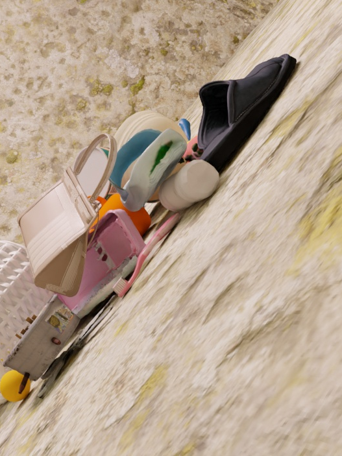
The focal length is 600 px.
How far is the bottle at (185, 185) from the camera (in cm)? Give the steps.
Edges: (165, 207), (213, 166)
Physical size across the line of sight: about 7.6 cm
Size in pixels = sqrt((213 - 165)^2 + (207 - 166)^2) = 63 px
Depth = focal length * physical size / size in pixels = 600 * 7.6 / 63 = 72.4 cm
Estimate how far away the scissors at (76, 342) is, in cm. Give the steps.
Edges: (113, 295), (35, 397)
Physical size across the line of sight: about 15.0 cm
Size in pixels = sqrt((113 - 35)^2 + (397 - 295)^2) = 128 px
Depth = focal length * physical size / size in pixels = 600 * 15.0 / 128 = 70.3 cm
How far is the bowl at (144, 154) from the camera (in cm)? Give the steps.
Edges: (144, 110), (143, 206)
Physical size across the line of sight: about 15.4 cm
Size in pixels = sqrt((144 - 143)^2 + (206 - 110)^2) = 96 px
Depth = focal length * physical size / size in pixels = 600 * 15.4 / 96 = 96.2 cm
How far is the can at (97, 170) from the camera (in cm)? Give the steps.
Edges: (77, 175), (129, 175)
Physical size across the line of sight: about 9.1 cm
Size in pixels = 129 - 77 = 52 px
Depth = focal length * physical size / size in pixels = 600 * 9.1 / 52 = 105.0 cm
